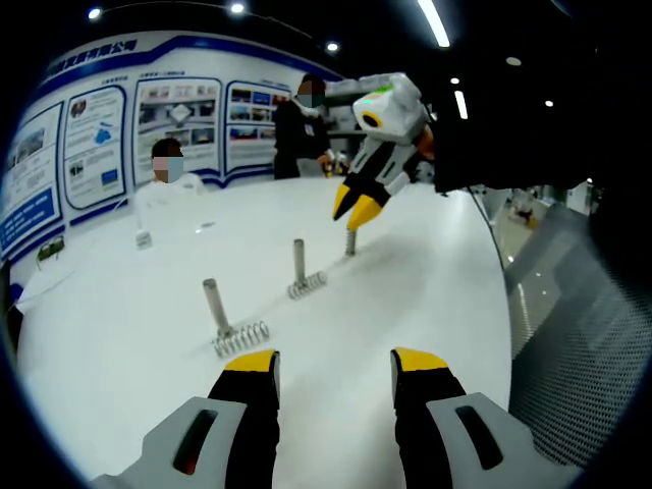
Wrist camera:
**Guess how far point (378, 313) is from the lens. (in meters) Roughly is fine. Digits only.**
0.2

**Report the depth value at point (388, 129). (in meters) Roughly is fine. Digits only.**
0.2

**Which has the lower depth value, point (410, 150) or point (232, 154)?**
point (410, 150)

